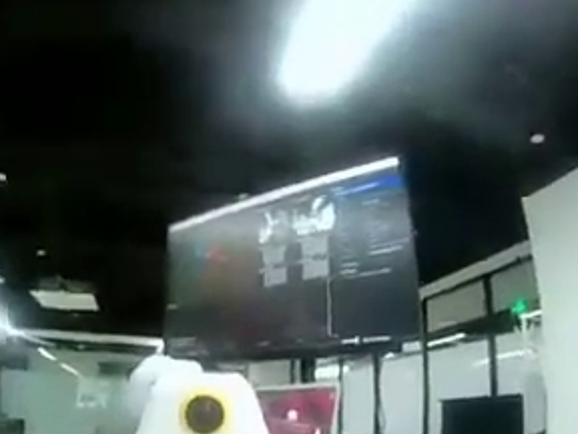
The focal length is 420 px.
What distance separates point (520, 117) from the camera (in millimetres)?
2144

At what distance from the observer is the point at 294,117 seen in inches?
92.22

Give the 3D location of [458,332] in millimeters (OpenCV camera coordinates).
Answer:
(1732, 1063, 3941)

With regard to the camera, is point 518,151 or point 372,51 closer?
point 372,51

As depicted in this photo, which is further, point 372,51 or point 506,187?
point 506,187

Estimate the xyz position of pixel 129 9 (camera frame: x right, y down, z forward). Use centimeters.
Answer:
(-65.0, -97.6, 165.6)

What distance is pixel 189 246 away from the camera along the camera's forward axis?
1003mm

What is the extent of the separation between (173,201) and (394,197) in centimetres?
251.8

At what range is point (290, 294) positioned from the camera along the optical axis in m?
0.804

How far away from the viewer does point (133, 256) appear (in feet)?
12.224

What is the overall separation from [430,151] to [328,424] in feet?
7.107

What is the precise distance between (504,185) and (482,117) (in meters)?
0.742

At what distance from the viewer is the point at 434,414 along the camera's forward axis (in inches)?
152.19

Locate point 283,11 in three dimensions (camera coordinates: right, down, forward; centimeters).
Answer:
(0.7, -92.6, 173.7)

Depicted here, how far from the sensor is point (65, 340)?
13.304 ft

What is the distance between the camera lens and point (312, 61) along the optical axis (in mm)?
1735

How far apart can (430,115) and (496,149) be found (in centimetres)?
53.9

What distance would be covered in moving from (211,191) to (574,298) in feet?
8.310

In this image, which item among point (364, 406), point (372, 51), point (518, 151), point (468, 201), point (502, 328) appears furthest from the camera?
point (364, 406)

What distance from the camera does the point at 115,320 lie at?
4351 mm

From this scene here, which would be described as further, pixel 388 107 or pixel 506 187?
pixel 506 187

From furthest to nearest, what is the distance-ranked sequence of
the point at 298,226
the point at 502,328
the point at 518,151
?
the point at 502,328, the point at 518,151, the point at 298,226

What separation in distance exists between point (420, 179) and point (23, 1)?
98.80 inches
